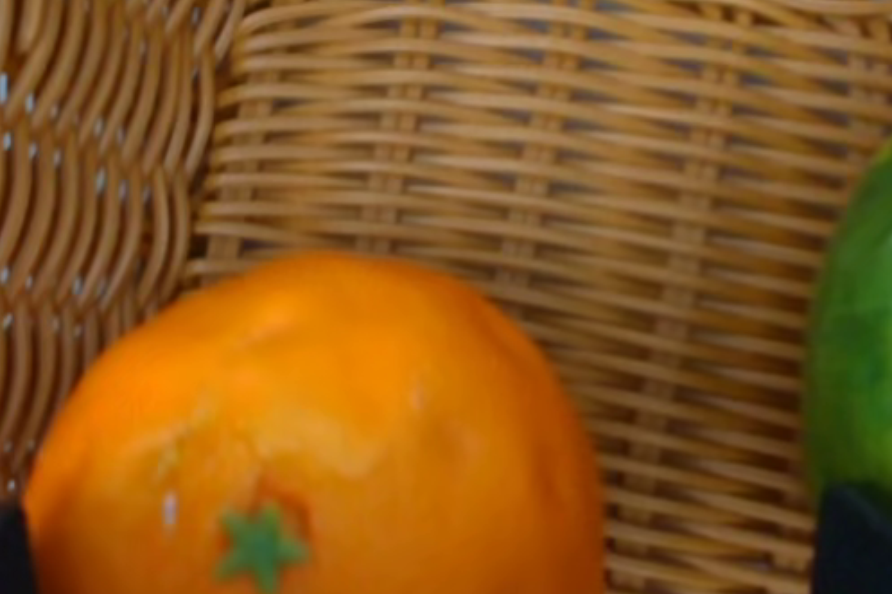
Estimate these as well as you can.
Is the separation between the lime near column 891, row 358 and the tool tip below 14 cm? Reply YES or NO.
YES
